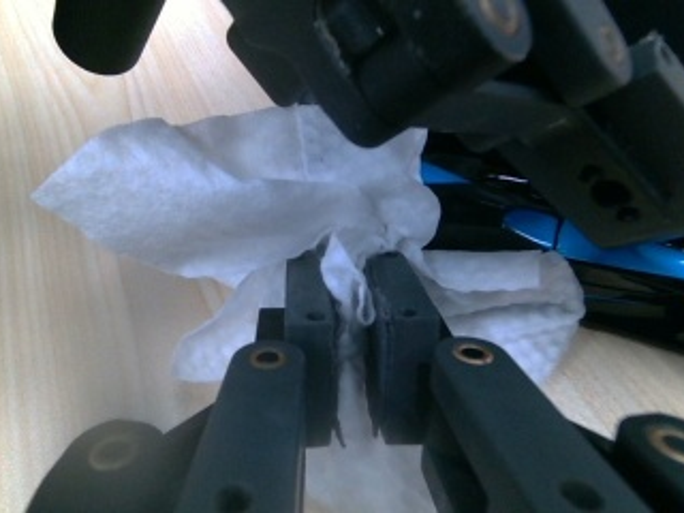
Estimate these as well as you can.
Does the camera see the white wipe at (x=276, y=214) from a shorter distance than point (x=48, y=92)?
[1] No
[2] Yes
[2] Yes
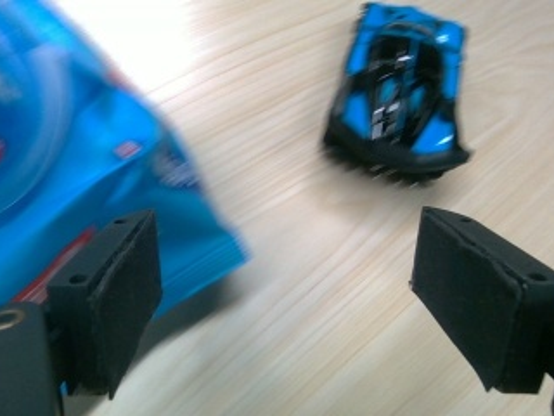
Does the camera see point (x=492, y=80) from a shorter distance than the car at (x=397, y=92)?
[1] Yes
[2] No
[2] No
